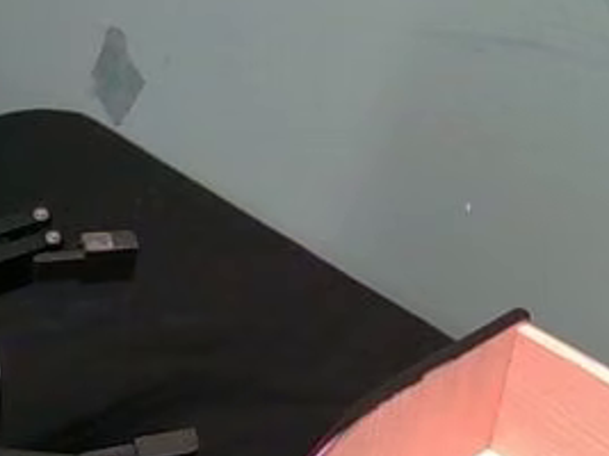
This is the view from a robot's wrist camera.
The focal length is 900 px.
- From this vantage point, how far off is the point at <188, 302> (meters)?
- 0.530 m
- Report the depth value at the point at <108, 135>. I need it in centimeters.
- 72.4 cm
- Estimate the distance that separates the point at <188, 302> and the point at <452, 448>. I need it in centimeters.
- 26.9 cm
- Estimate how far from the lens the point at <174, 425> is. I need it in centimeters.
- 43.4 cm
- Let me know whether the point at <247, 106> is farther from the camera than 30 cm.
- yes
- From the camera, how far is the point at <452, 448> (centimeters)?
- 28.9 cm
